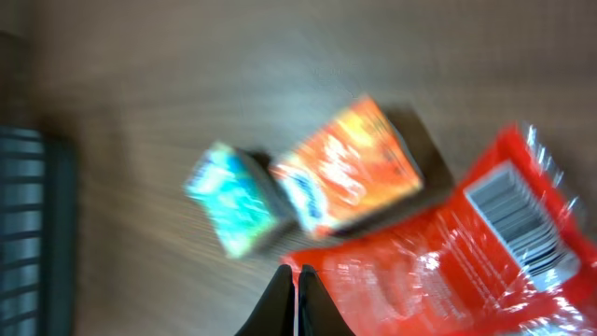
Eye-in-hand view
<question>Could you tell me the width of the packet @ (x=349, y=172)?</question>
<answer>5.3 centimetres</answer>
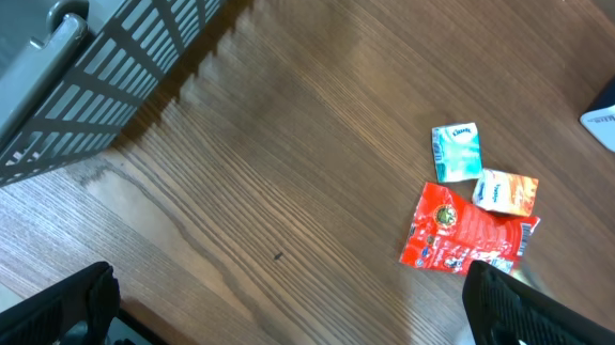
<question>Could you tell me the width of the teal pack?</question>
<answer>5.5 centimetres</answer>
